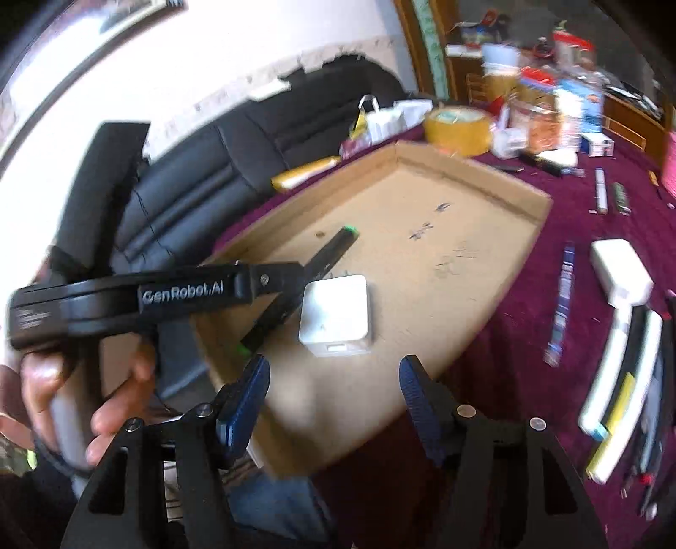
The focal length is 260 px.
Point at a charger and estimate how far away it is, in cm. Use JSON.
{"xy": [336, 314], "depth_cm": 16.6}
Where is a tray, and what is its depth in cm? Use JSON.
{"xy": [437, 316], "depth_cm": 17.2}
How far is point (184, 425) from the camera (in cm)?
6.4
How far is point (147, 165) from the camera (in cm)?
82.0
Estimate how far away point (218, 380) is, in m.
0.141
